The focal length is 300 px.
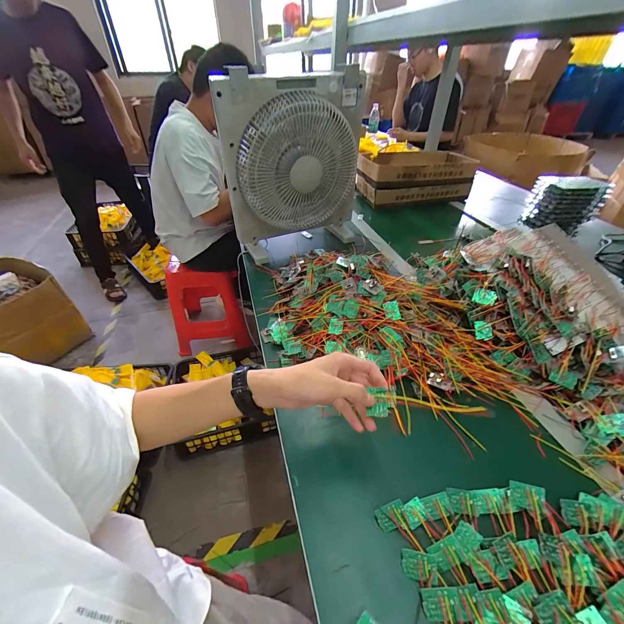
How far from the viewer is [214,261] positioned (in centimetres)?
137.1

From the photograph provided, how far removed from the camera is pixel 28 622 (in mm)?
195

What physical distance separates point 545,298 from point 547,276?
0.050 metres

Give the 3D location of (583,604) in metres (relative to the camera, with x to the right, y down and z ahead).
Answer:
(0.276, 0.297, 0.306)

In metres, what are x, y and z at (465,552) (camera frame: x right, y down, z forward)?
(0.174, 0.273, 0.342)

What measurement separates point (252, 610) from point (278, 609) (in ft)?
0.132

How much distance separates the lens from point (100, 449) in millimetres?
302

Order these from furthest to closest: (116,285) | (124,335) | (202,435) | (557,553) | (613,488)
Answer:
(116,285), (124,335), (202,435), (613,488), (557,553)

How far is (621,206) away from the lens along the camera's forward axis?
1832mm

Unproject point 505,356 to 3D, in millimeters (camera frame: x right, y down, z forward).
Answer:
(342, 78, 531)

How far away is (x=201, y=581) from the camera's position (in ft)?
1.312

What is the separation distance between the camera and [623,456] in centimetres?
40.9

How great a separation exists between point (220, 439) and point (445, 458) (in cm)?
95.0

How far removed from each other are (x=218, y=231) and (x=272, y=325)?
0.764 meters

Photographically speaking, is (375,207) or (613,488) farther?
(375,207)

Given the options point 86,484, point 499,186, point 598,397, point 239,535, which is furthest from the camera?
point 499,186

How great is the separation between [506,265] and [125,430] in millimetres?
670

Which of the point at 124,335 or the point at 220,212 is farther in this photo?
the point at 124,335

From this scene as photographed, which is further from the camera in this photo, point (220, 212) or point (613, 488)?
point (220, 212)

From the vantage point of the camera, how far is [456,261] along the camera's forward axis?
0.598 m

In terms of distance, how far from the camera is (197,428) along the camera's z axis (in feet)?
1.331

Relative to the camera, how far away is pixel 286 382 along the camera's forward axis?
0.363 m

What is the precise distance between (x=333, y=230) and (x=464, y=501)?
0.800 metres
